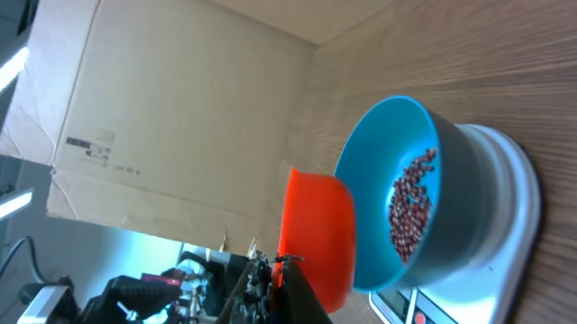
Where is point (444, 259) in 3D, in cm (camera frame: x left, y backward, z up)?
(-10.5, -21.2, -6.6)

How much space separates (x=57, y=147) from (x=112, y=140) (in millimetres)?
156

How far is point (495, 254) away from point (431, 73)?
0.825ft

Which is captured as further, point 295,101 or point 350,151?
point 295,101

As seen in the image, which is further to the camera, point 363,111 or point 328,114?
point 328,114

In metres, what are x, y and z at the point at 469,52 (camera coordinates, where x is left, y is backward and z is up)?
(-0.200, -0.346, 0.121)

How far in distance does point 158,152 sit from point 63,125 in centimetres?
27.3

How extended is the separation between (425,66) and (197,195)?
2.675 ft

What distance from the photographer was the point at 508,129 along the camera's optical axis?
27.6cm

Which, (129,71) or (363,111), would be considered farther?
(129,71)

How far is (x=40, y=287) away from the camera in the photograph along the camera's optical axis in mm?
298

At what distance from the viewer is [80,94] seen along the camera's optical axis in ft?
2.892

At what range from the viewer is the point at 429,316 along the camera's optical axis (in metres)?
0.278

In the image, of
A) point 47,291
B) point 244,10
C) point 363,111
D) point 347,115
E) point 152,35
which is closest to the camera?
point 47,291

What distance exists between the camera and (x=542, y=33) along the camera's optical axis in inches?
10.62

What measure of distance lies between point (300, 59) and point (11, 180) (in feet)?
11.274

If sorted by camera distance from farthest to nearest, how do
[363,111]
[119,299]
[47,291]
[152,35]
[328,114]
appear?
[152,35] > [328,114] > [363,111] > [119,299] > [47,291]

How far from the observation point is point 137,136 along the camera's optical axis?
37.08 inches

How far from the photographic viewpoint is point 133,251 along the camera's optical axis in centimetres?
343.9

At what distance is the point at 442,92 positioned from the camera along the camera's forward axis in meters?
0.372

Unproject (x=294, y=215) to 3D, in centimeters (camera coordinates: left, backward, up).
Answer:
(-0.2, -12.2, -2.1)

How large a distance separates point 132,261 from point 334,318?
142.40 inches

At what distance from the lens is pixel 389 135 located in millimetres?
315
